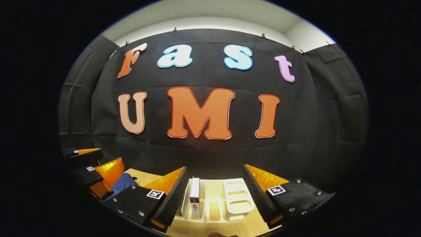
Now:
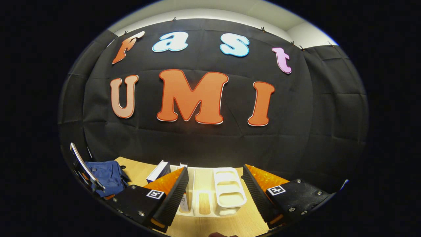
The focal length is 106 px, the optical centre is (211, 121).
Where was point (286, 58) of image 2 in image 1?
[289, 65]
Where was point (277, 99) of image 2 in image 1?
[282, 110]
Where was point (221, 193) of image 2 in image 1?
[231, 201]
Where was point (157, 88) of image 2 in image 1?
[165, 105]
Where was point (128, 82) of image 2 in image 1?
[136, 99]
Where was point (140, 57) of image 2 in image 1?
[146, 72]
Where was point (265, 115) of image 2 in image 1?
[271, 127]
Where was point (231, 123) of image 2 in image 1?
[238, 136]
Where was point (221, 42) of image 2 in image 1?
[225, 56]
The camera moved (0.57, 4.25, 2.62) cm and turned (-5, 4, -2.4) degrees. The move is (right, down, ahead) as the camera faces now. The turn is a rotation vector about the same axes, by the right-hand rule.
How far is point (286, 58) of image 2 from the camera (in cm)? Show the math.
Same point in image 1: (289, 65)
Lens distortion: too large to triangulate
Depth ~ 49.4 cm
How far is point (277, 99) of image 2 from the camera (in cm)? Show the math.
Same point in image 1: (282, 110)
Lens distortion: too large to triangulate
Depth ~ 54.5 cm
